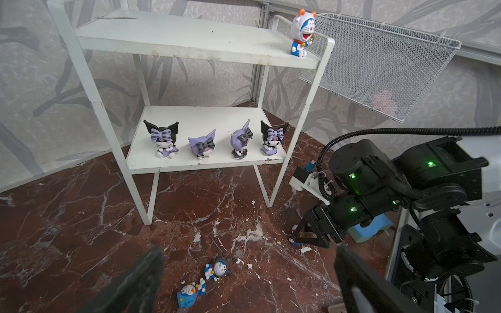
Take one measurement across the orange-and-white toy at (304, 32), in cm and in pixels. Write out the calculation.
Actual span ~ 2.8 cm
Opposite edges: (291, 31), (313, 34)
Apparent span = sqrt((313 - 291)**2 + (34 - 31)**2) = 22 px
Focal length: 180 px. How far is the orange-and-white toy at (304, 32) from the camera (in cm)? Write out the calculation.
Depth = focal length * actual span / apparent span = 180 * 2.8 / 22 = 22.9 cm
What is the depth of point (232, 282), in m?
0.333
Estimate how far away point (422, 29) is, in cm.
46.4
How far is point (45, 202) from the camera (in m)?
0.388
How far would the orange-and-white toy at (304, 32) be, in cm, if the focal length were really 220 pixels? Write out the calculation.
Depth = focal length * actual span / apparent span = 220 * 2.8 / 22 = 28.0 cm
